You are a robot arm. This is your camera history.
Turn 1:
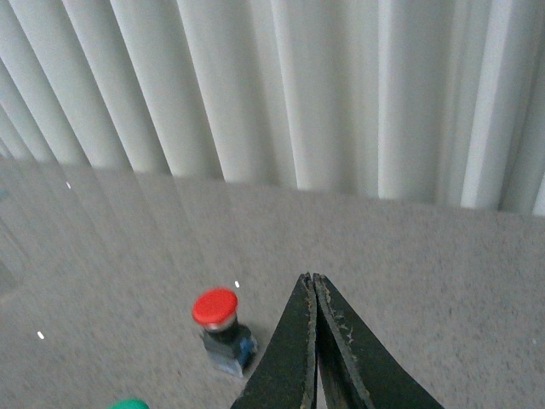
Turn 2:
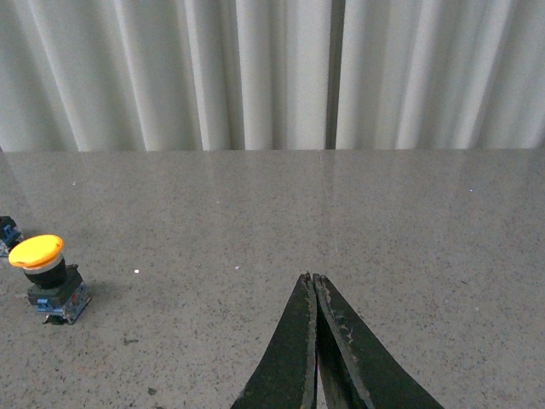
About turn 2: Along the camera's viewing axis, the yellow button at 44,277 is 27.4 centimeters out.
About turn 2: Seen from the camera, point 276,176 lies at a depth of 56.3 centimeters.
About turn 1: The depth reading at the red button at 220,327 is 27.0 centimeters.
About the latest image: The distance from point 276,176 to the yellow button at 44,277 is 36.4 centimeters.
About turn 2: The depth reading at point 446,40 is 57.2 centimeters.
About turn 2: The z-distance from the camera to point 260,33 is 56.5 centimeters.
